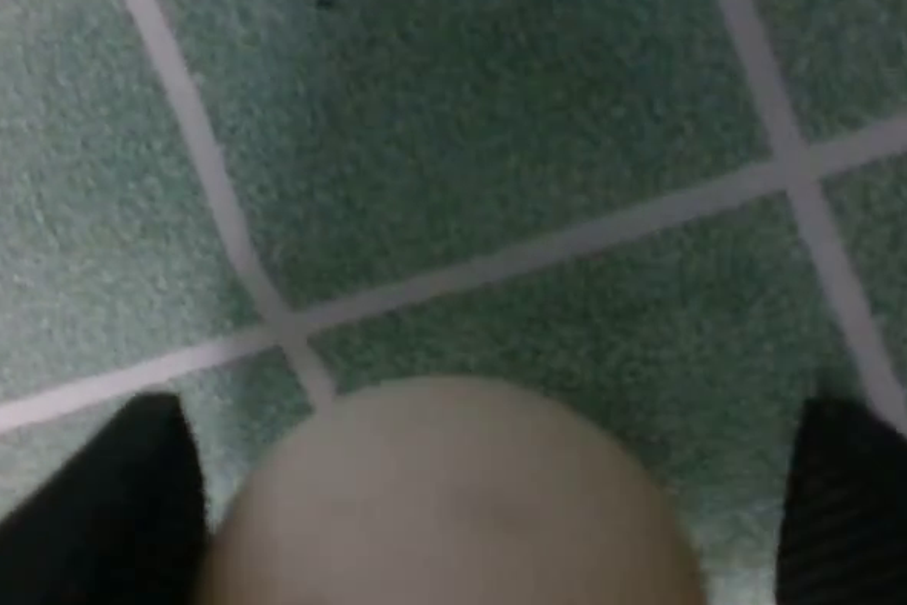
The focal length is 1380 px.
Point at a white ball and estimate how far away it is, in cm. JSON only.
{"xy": [450, 555], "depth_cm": 9.3}
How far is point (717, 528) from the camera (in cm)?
12.5
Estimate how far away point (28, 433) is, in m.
0.138
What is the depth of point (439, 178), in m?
0.123
